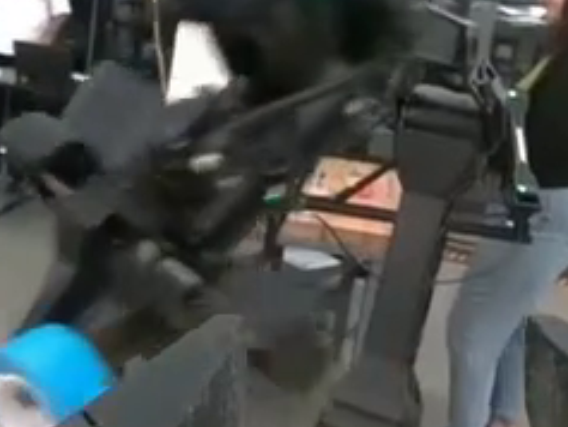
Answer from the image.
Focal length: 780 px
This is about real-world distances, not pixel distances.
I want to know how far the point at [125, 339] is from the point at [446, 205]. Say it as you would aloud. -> Three hundred fifty-eight millimetres
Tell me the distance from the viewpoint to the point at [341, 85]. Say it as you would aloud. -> Three hundred sixty millimetres
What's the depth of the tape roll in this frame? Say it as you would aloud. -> Three hundred nine millimetres
